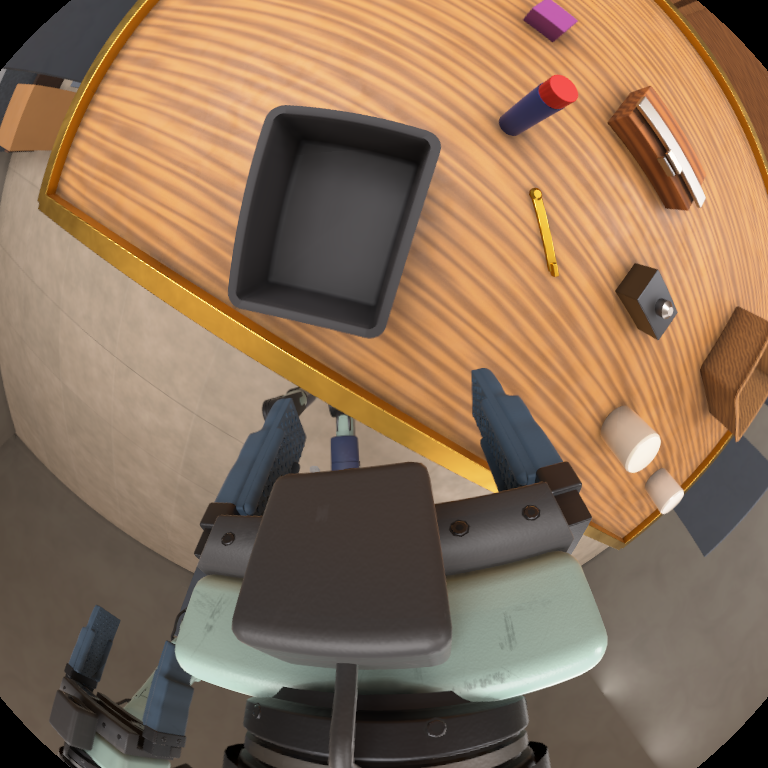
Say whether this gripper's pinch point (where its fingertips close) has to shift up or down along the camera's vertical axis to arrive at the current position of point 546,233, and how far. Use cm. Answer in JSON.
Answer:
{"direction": "up", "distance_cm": 19.0}

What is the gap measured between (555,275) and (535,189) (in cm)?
10.7

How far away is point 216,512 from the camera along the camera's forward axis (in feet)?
0.281

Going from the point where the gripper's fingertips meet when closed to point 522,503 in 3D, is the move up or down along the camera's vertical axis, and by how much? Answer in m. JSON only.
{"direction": "down", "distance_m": 0.017}

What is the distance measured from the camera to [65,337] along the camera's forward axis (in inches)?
42.59

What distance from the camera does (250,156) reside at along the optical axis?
0.246 meters

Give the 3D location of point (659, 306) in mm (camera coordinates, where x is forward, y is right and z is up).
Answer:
(267, 365, 103)

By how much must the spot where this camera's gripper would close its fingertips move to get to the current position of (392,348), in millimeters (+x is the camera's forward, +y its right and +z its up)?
(206, 11, 55)

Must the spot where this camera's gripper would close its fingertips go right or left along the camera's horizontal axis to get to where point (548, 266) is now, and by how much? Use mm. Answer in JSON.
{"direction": "right", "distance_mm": 201}

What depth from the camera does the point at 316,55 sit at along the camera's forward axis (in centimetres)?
18.4

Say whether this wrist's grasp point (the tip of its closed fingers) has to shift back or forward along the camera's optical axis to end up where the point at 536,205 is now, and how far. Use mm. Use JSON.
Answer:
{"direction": "forward", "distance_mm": 113}

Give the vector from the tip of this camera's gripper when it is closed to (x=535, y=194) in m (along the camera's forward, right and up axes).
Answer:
(0.105, 0.173, 0.228)

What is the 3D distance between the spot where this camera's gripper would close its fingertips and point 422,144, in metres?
0.218

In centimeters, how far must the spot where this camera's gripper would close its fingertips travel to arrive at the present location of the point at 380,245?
21.6

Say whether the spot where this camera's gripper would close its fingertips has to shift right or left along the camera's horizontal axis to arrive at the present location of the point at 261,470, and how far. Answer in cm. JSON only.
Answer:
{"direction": "left", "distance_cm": 4.8}

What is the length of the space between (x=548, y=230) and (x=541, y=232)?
10 millimetres

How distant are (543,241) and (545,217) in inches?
1.19

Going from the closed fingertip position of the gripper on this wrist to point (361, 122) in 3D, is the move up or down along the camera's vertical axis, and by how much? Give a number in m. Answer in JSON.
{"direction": "up", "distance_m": 0.219}

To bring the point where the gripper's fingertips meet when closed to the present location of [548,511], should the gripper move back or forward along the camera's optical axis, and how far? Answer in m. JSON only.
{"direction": "back", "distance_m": 0.099}

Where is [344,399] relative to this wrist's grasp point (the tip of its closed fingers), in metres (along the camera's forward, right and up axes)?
(0.212, -0.049, -0.008)
